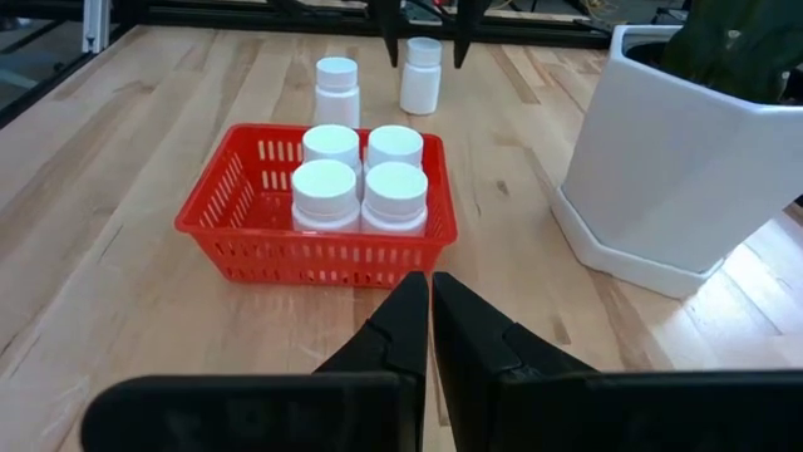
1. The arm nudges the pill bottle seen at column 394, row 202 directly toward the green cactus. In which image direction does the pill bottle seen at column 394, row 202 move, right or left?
right
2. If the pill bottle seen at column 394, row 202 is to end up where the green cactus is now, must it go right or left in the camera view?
right
